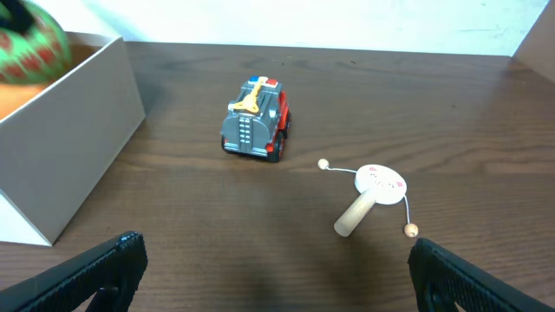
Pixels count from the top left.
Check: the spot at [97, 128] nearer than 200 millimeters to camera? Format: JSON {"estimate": false}
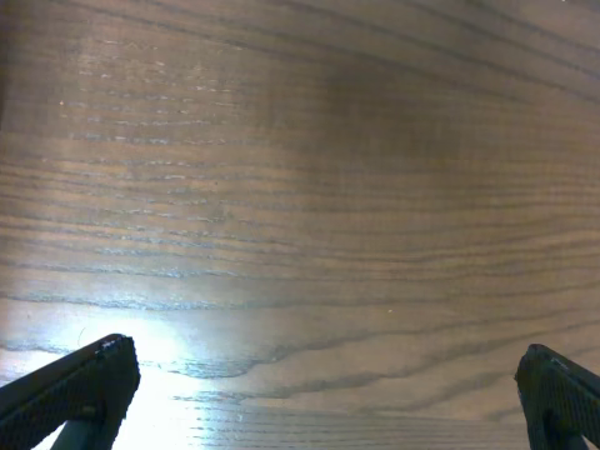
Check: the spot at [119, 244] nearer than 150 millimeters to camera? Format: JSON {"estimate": false}
